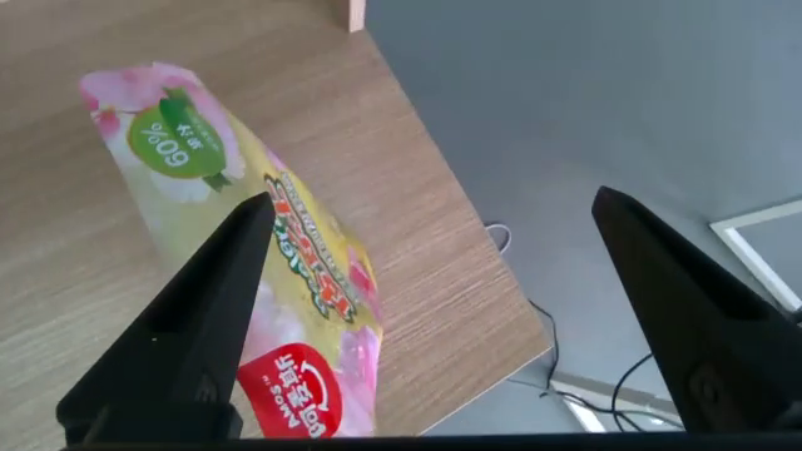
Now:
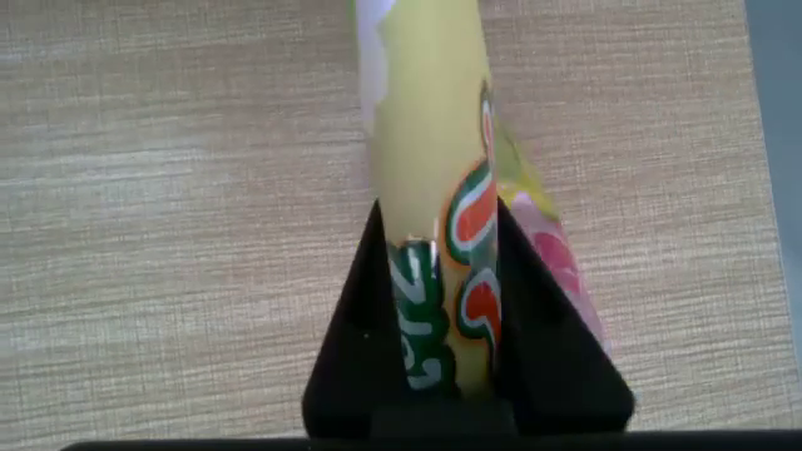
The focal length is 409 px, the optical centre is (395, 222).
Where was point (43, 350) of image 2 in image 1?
out of view
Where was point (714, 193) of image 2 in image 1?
[429, 207]
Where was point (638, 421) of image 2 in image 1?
[439, 353]
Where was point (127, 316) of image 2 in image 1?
hidden
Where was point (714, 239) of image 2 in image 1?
[439, 232]
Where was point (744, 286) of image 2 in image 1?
[467, 251]
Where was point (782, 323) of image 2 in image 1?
[498, 263]
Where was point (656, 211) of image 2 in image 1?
[399, 229]
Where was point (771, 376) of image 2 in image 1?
[504, 296]
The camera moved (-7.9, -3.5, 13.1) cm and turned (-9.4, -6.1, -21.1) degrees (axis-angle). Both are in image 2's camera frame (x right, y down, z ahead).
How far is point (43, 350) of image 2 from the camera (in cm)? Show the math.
Match in image 1: out of view, so can't triangulate
Estimated depth ≈ 17.5 cm
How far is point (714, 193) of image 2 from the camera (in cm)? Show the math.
Match in image 1: (429, 207)
Lens distortion: small
With the camera's turn undone = (429, 207) rotated by (9.4, 6.1, 21.1) degrees = (489, 161)
Shift in x = 489 - 714 = -225 px
Pixels from centre = 489 - 395 = 94 px
Depth = (focal length · move right - pixels from centre · move ahead) / shift = (409 · (-7.9) - 94 · 13.1) / (-225) = (-3231.1 - 1231.4) / (-225) = -4462.5 / (-225) = 19.8 cm
